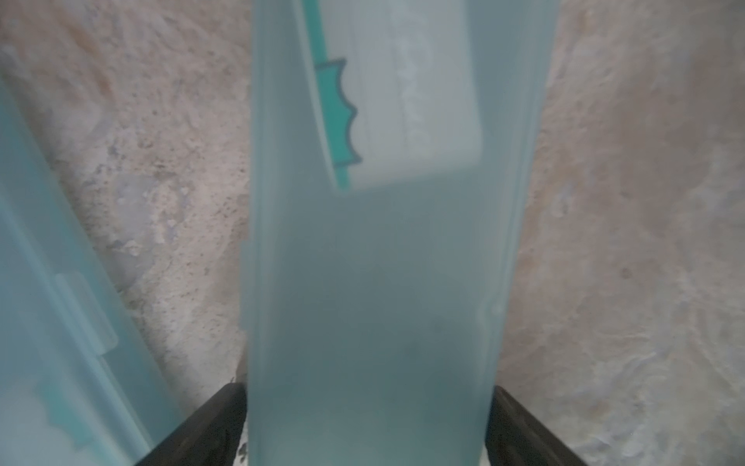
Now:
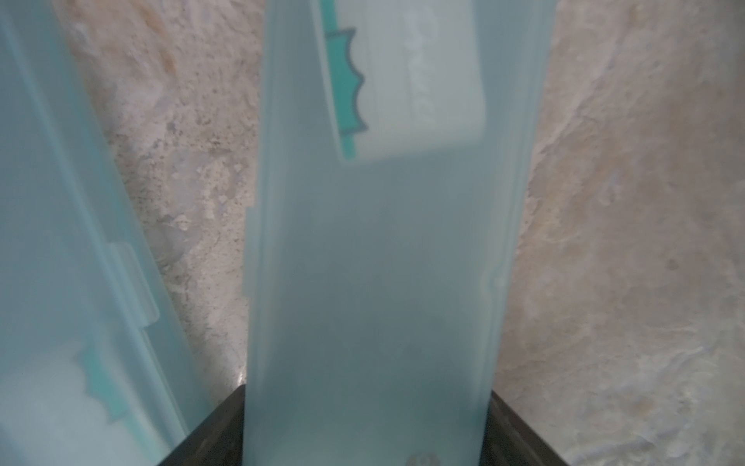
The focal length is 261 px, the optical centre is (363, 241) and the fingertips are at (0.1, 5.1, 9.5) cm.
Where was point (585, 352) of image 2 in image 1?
[541, 361]
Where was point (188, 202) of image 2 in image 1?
[137, 227]
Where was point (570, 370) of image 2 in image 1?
[527, 378]
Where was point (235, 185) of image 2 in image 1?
[183, 208]
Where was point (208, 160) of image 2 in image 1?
[153, 184]
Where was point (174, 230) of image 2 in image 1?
[125, 256]
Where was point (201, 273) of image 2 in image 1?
[156, 297]
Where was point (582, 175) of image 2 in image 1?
[534, 187]
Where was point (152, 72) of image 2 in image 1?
[87, 94]
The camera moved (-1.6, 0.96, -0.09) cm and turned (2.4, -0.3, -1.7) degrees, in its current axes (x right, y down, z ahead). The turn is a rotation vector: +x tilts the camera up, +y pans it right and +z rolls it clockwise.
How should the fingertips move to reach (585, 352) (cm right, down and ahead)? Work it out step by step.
Match in image 1: (541, 361)
Lens distortion: small
With the camera's turn undone = (541, 361) rotated by (-2.4, 0.3, 1.7) degrees = (543, 380)
Shift in x = 543 - 585 = -42 px
Pixels from centre = 543 - 363 = 180 px
Depth = (focal length × move right - pixels from centre × move ahead) / shift = (261 × (-1.6) - 180 × (-0.09)) / (-42) = (-417.6 - (-16.2)) / (-42) = -401.4 / (-42) = 9.6 cm
Right of the camera ≈ 8.2 cm
Down from the camera ≈ 3.8 cm
From the fingertips = (right, down, depth) - fingertips = (8.2, 3.8, 9.6) - (0.1, 5.1, 9.5) = (8.1, -1.3, 0.1) cm
Is that point where the fingertips would close? no
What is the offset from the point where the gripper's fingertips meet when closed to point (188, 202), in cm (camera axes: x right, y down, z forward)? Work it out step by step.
Match in image 1: (137, 227)
Lens distortion: small
With the camera's turn undone = (137, 227) rotated by (-2.4, 0.3, 1.7) degrees = (140, 231)
Shift in x = 140 - 188 = -48 px
Pixels from centre = 140 - 363 = -223 px
Depth = (focal length × move right - pixels from centre × move ahead) / shift = (261 × (-1.6) - (-223) × (-0.09)) / (-48) = (-417.6 - 20.07) / (-48) = -437.67 / (-48) = 9.1 cm
Right of the camera = (x - centre x) × depth / focal length = (188 - 363) × 9.1 / 261 = -6.1 cm
Down from the camera = (y - centre y) × depth / focal length = (202 - 241) × 9.1 / 261 = -1.4 cm
From the fingertips = (right, down, depth) - fingertips = (-6.1, -1.4, 9.1) - (0.1, 5.1, 9.5) = (-6.2, -6.5, -0.4) cm
Is that point where the fingertips would close? no
